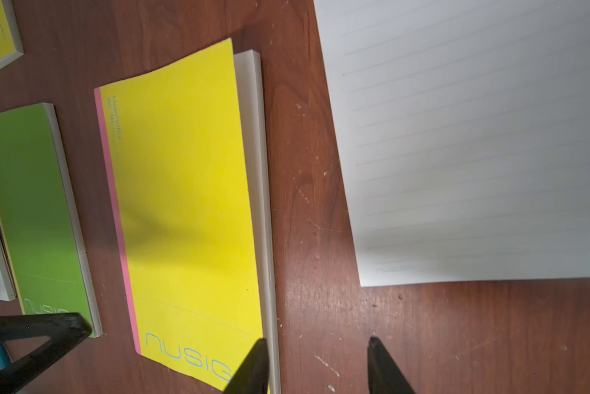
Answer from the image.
How far must I push the gripper forward so the fingertips line up with the notebook seen at x=180, y=117?
Approximately 10.5 cm.
The notebook seen at x=180, y=117 left of the gripper?
Yes.
What's the image-vertical offset of the notebook seen at x=180, y=117 from the gripper's line in the wrist camera?
Up 7.1 cm.
